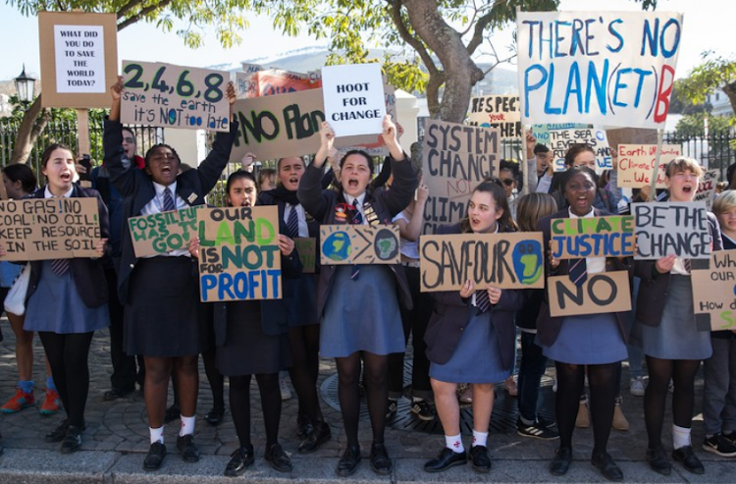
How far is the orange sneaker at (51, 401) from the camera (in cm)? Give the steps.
Opposite edges: (50, 388), (50, 415)
Physical span parallel to the image plane ≈ 22.2 cm
Span in the image = 415 − 388 = 27 px
Focal length ≈ 690 px
Distance = focal length × physical span ÷ span in the image = 690 × 22.2 ÷ 27 = 567.3 cm
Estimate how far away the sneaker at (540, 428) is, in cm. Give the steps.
Opposite edges: (516, 426), (557, 431)
Physical span parallel to the image plane ≈ 32.0 cm
Span in the image = √((557 − 516)² + (431 − 426)²) = 41 px
Distance = focal length × physical span ÷ span in the image = 690 × 32.0 ÷ 41 = 538.5 cm
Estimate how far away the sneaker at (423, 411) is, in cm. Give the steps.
Opposite edges: (411, 410), (435, 410)
Physical span parallel to the image plane ≈ 19.8 cm
Span in the image = 435 − 411 = 24 px
Distance = focal length × physical span ÷ span in the image = 690 × 19.8 ÷ 24 = 569.2 cm
